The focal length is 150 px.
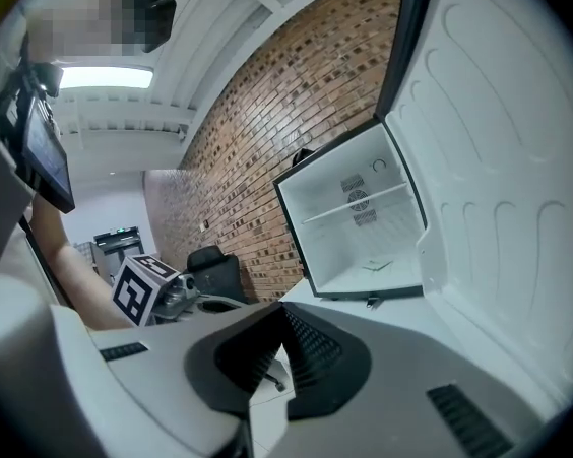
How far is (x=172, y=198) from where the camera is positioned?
2.33 m

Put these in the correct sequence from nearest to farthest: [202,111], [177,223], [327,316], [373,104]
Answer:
1. [327,316]
2. [373,104]
3. [202,111]
4. [177,223]

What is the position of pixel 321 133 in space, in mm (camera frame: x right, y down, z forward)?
(181, -489, 696)

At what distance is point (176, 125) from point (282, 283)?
2391mm

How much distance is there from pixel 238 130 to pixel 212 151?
420mm

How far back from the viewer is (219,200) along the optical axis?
4.484 feet

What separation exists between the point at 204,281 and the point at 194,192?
1.12m

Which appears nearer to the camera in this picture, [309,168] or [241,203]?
[309,168]

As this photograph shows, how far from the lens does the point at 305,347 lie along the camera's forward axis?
0.260ft

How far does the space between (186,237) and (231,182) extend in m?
1.62

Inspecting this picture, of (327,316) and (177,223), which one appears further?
(177,223)

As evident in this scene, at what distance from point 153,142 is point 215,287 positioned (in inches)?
79.39

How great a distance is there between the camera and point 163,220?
3.23 m

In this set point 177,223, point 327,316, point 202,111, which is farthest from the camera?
point 177,223

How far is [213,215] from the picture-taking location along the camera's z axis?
1497 mm

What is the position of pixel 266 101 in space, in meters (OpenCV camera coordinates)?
(-0.129, -0.842, 0.821)

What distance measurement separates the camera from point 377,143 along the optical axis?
0.37m

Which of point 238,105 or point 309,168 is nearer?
point 309,168

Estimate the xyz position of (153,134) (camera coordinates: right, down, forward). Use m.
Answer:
(-1.780, -1.258, 1.449)

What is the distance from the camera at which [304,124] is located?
73.3 centimetres

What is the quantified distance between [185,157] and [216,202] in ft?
3.28

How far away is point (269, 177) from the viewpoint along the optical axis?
3.139 ft

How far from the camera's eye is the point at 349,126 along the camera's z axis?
0.61 m
